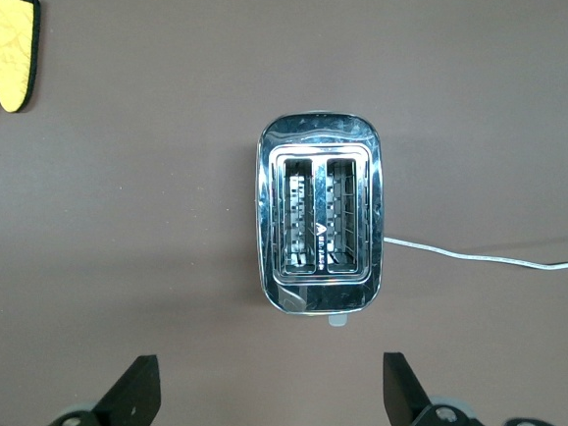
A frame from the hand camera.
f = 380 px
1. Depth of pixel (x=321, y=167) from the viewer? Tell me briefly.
Estimated at 46.0 cm.
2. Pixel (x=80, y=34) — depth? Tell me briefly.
62.8 cm from the camera.
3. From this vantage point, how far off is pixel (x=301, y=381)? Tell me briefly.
65.6 cm or so.
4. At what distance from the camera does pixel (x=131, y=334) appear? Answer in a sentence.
That's 65.3 cm.
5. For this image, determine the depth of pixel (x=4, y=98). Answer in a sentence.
I'd estimate 61.3 cm.
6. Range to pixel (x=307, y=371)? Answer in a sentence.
Pixel (x=307, y=371) sits about 65.6 cm away.
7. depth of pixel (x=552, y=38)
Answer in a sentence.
That's 62.5 cm.
